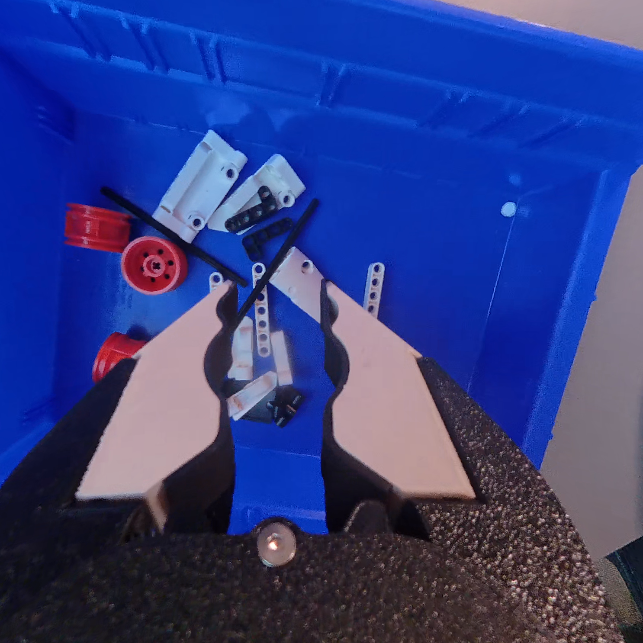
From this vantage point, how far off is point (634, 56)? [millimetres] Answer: 116mm
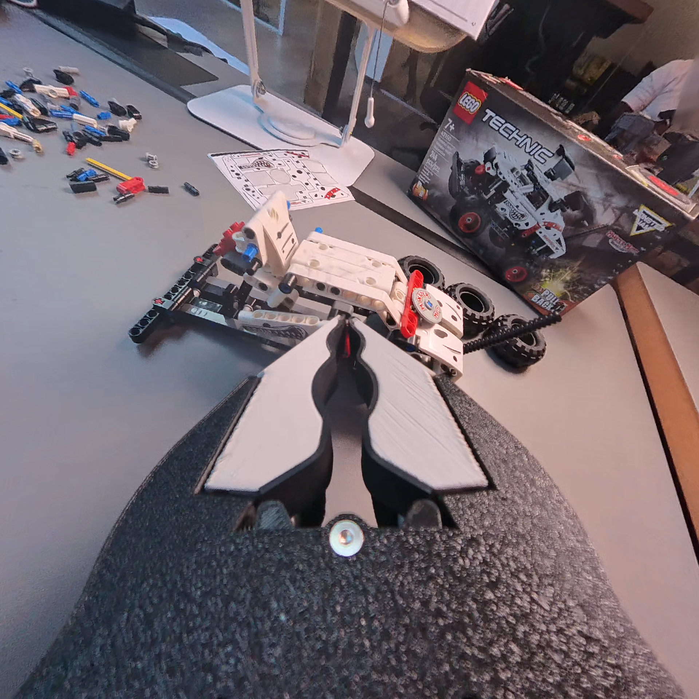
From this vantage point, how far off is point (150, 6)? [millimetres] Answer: 2328mm
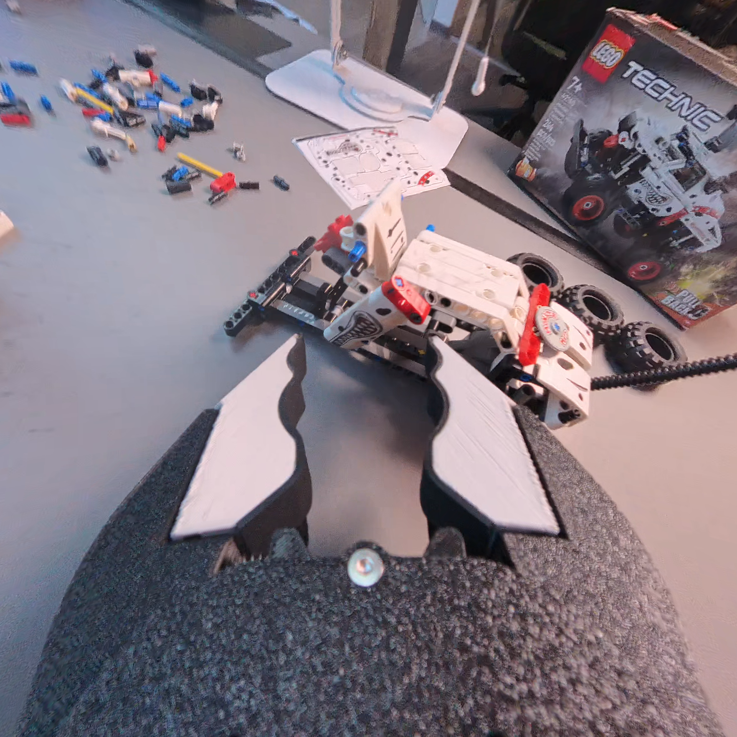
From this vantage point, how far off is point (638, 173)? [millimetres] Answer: 289mm
